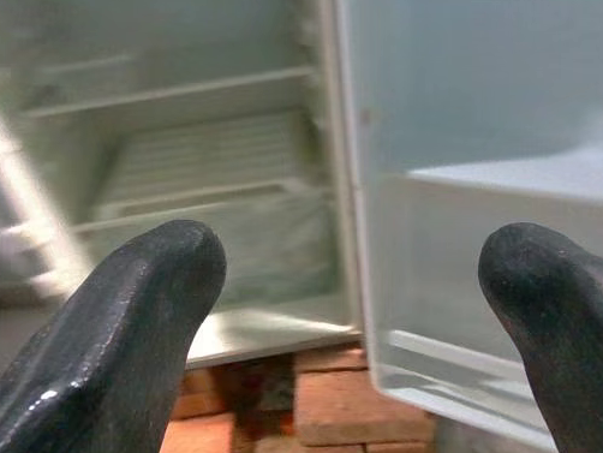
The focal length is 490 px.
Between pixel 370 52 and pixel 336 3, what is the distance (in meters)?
0.044

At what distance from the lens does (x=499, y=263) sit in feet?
0.309

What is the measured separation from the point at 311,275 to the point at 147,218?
27.0 cm

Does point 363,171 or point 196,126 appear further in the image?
point 196,126

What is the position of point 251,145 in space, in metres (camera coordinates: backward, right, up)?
(-0.800, -0.080, 0.131)

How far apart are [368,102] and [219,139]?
48.1cm

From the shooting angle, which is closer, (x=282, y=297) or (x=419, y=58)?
(x=419, y=58)

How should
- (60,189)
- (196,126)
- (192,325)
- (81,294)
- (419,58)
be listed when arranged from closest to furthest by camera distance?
(81,294), (192,325), (419,58), (60,189), (196,126)

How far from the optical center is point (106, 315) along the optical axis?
66mm

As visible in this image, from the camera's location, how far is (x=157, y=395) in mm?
77

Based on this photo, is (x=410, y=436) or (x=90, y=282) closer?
(x=90, y=282)

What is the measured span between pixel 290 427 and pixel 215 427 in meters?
0.133

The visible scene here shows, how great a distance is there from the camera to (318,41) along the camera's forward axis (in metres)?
0.423

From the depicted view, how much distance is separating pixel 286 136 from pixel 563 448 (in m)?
0.752

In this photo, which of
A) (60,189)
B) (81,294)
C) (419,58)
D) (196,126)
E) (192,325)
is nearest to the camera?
(81,294)

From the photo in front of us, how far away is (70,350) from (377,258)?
434mm

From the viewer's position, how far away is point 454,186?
0.404 meters

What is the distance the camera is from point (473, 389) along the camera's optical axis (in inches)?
21.23

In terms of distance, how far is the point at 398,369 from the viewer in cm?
57.2

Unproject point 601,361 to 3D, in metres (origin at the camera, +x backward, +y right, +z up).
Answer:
(-0.066, 0.041, -0.019)

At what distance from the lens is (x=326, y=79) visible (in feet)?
1.437

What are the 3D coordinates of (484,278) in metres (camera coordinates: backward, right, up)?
(-0.100, 0.038, -0.011)

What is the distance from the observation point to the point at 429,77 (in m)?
0.375
